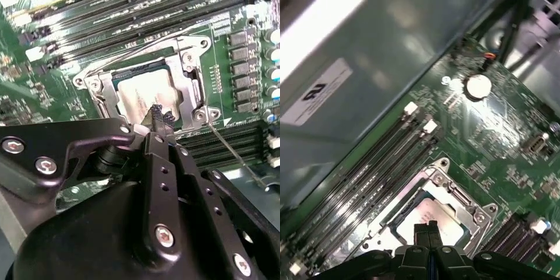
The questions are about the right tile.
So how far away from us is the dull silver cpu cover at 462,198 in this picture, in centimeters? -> 18.7 cm
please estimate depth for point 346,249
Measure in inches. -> 7.4 in
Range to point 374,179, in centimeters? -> 18.9 cm
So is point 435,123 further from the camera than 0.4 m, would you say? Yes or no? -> no
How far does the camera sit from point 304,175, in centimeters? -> 15.5 cm
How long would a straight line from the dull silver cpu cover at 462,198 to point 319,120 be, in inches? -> 5.1 in
